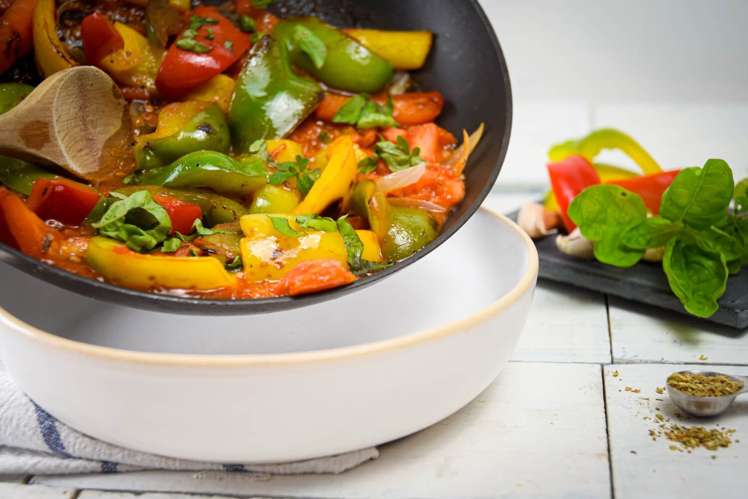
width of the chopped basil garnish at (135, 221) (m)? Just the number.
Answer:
0.026
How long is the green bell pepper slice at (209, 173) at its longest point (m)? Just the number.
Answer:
0.066
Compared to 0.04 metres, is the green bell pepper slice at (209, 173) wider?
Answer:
no
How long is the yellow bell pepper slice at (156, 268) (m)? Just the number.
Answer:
0.065
